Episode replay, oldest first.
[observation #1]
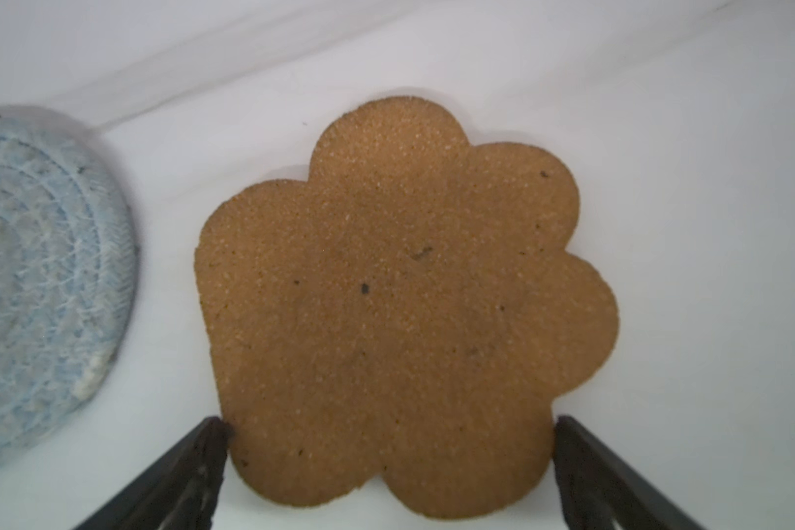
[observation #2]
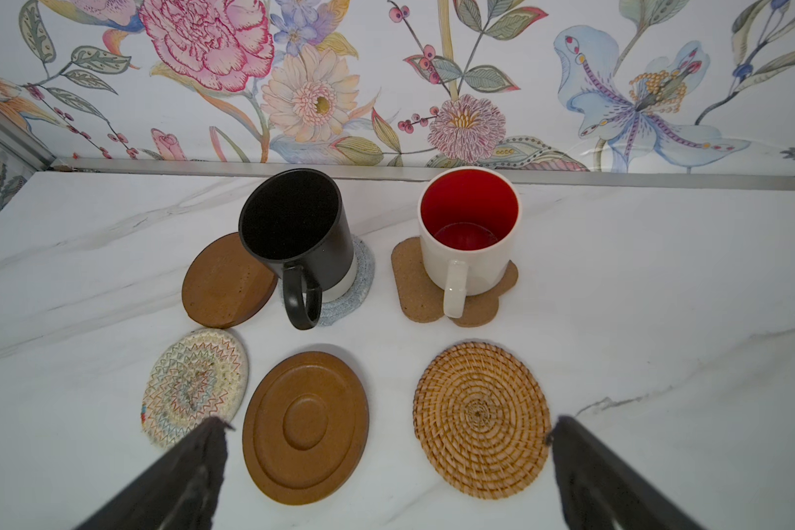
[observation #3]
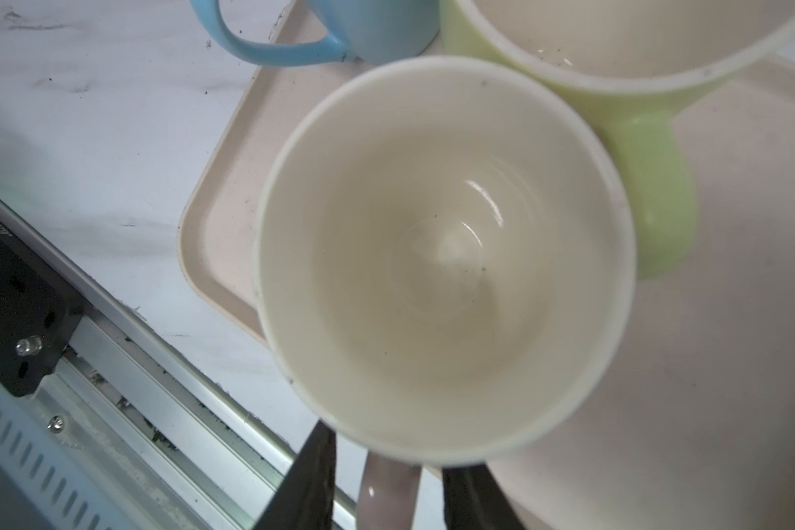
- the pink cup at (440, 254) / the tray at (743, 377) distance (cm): 14.0
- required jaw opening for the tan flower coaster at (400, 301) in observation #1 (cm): 11.5
